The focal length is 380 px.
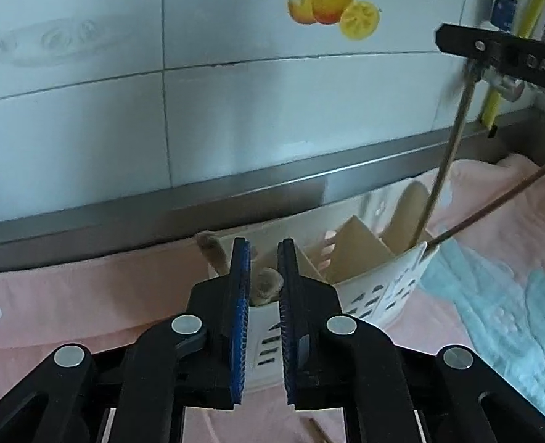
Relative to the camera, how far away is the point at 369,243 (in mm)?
292

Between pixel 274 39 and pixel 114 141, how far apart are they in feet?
0.49

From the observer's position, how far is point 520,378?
1.035ft

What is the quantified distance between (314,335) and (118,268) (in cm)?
26.0

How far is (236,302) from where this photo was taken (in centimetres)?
9.1

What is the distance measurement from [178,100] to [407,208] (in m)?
0.22

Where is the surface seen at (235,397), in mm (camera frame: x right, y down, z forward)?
(-7, 36, 72)

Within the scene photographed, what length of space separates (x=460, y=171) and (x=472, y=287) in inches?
6.40

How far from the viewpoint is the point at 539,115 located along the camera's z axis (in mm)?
557

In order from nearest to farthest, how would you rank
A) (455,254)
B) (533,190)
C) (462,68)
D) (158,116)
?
(158,116) → (462,68) → (455,254) → (533,190)

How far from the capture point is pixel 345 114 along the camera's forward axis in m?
0.36

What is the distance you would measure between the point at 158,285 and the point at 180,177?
9.8cm

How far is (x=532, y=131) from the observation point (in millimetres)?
564

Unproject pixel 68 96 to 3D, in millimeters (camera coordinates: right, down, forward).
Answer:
(-146, -84, 232)

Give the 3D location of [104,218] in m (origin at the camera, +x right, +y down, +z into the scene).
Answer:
(-0.139, 0.001, 0.296)

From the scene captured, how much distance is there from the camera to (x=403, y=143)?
42.3 cm

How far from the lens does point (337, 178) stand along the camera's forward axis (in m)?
0.39

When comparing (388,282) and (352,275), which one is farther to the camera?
(352,275)

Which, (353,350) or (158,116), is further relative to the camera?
(158,116)

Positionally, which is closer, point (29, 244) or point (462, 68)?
point (29, 244)

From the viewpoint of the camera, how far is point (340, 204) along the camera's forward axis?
0.29 m

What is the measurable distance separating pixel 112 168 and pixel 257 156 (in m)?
0.13

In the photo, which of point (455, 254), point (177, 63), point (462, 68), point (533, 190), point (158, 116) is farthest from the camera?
point (533, 190)
